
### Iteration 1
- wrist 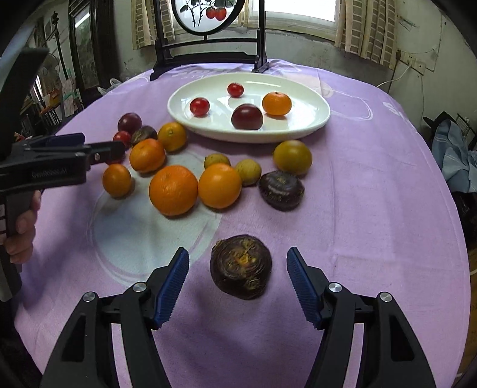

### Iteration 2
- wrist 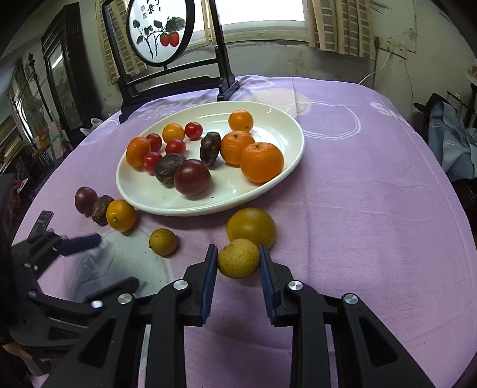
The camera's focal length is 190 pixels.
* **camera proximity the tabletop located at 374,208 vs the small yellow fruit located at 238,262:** small yellow fruit
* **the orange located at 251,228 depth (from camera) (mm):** 139
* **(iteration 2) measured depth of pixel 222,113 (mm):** 314
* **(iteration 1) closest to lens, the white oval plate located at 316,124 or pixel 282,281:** pixel 282,281
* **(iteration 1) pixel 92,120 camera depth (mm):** 331
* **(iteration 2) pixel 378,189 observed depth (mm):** 173
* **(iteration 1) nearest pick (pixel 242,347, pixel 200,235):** pixel 242,347
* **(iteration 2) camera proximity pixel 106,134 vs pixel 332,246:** pixel 332,246
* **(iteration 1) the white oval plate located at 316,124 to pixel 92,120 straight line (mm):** 484
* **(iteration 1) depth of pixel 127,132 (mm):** 234
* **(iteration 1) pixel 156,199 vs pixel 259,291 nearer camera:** pixel 259,291
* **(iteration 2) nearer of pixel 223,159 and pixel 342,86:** pixel 223,159
